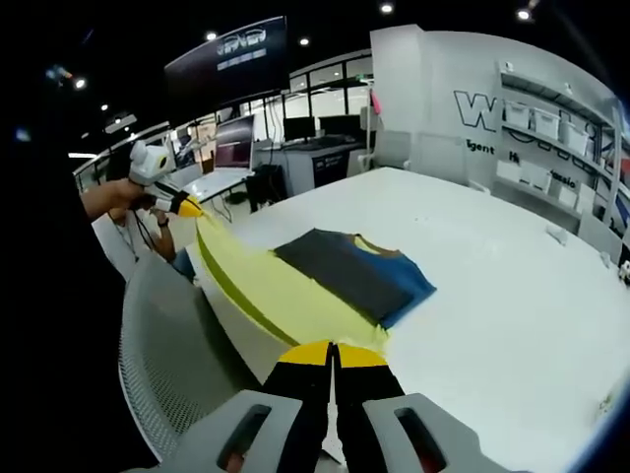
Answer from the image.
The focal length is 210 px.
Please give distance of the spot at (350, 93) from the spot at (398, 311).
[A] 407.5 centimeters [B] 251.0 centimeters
A
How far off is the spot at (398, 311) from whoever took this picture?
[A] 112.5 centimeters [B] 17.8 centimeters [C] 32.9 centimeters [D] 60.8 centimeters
C
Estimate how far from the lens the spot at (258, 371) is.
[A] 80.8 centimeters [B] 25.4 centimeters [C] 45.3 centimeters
B
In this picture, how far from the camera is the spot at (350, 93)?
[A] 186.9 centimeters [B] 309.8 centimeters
B
